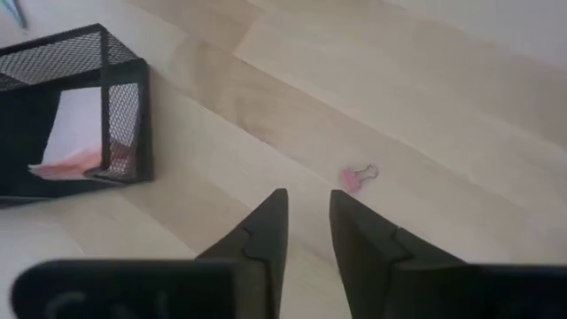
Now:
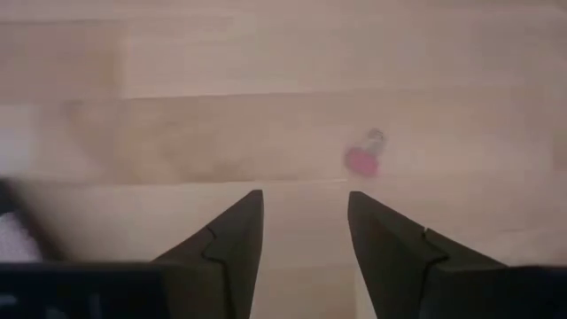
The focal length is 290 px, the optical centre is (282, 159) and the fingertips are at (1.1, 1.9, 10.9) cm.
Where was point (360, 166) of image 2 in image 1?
[347, 182]
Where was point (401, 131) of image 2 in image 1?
[390, 177]
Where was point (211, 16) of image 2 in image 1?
[316, 33]
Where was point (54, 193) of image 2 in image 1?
[164, 86]
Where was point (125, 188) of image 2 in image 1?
[202, 106]
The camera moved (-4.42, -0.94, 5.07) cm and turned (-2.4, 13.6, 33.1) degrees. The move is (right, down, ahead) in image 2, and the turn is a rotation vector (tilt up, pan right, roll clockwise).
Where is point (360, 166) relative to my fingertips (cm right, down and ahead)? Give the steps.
Match in image 1: (347, 182)
Lens distortion: small
Corrected for the turn = (347, 182) rotated by (2.4, -13.6, -33.1) degrees = (279, 151)
Disparity in x = 279 - 360 = -81 px
Pixels from centre = 279 - 282 = -3 px
Depth = (focal length · move right - pixels from centre · move ahead) / disparity = (290 · (-4.42) - (-3) · 5.07) / (-81) = (-1281.8 - (-15.21)) / (-81) = -1266.59 / (-81) = 15.6 cm
Right of the camera = (x - centre x) · depth / focal length = (360 - 282) · 15.6 / 290 = 4.2 cm
Down from the camera = (y - centre y) · depth / focal length = (166 - 159) · 15.6 / 290 = 0.4 cm
Offset = (right, down, depth) - fingertips = (4.2, 0.4, 15.6) - (1.1, 1.9, 10.9) = (3.1, -1.5, 4.7) cm
Between the fingers? no
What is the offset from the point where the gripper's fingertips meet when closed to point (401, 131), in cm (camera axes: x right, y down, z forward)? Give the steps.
Match in image 1: (390, 177)
Lens distortion: small
Corrected for the turn = (390, 177) rotated by (2.4, -13.6, -33.1) degrees = (310, 125)
Disparity in x = 310 - 401 = -91 px
Pixels from centre = 310 - 282 = 28 px
Depth = (focal length · move right - pixels from centre · move ahead) / disparity = (290 · (-4.42) - 28 · 5.07) / (-91) = (-1281.8 - 141.96) / (-91) = -1423.76 / (-91) = 15.6 cm
Right of the camera = (x - centre x) · depth / focal length = (401 - 282) · 15.6 / 290 = 6.4 cm
Down from the camera = (y - centre y) · depth / focal length = (131 - 159) · 15.6 / 290 = -1.5 cm
Offset = (right, down, depth) - fingertips = (6.4, -1.5, 15.6) - (1.1, 1.9, 10.9) = (5.3, -3.4, 4.7) cm
Between the fingers? no
